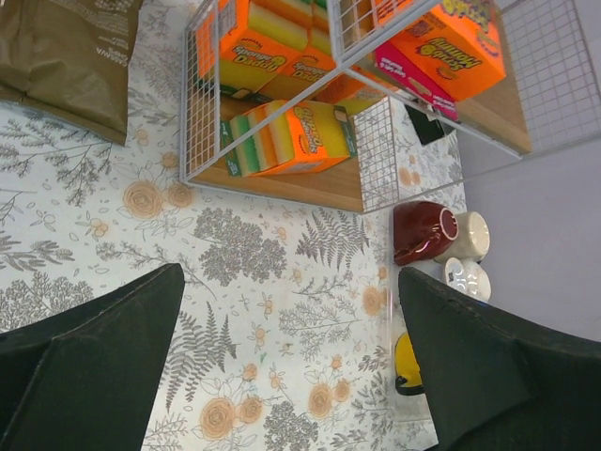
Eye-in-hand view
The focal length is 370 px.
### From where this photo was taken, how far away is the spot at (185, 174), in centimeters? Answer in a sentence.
The camera is 40.0 cm from the spot at (185, 174).

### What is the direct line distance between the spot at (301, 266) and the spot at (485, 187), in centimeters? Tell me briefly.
Straight line: 58.5 cm.

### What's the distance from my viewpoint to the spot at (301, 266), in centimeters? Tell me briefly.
Somewhere near 49.3 cm.

